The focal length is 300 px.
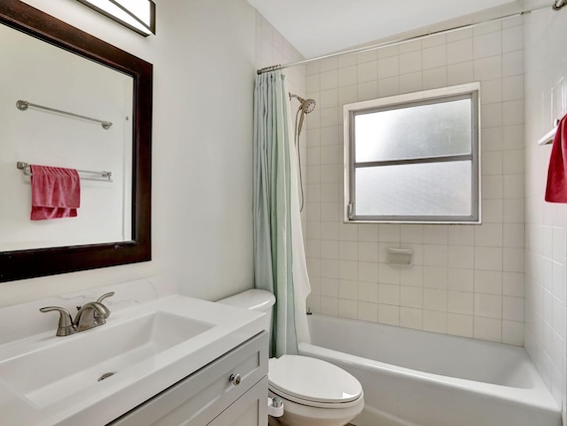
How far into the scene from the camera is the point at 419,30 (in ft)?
7.52

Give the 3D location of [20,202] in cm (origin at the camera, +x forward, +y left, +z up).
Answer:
(91, 81, 3)

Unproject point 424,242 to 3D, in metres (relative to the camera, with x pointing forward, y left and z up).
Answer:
(2.27, -1.04, -0.22)

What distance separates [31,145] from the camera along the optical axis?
927 mm

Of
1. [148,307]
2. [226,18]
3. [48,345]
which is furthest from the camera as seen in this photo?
[226,18]

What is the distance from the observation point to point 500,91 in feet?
6.71

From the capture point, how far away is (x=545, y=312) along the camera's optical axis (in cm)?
158

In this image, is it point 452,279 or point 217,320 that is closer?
point 217,320

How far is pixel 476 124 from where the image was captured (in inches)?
84.2

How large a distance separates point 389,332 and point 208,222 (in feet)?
5.43

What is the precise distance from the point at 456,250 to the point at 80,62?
239cm

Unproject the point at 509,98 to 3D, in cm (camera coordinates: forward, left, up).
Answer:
(202, -148, 75)

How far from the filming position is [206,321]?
1033mm

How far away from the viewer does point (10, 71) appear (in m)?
0.88

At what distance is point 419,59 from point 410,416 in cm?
235

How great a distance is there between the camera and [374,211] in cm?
254

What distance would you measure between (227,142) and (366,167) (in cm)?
131

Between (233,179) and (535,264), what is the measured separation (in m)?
1.81

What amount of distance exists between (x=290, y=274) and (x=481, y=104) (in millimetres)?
1747

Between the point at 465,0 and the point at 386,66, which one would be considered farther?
the point at 386,66

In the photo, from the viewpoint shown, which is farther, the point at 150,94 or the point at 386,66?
the point at 386,66

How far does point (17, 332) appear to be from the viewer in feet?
2.87

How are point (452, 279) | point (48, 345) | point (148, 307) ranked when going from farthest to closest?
point (452, 279) → point (148, 307) → point (48, 345)
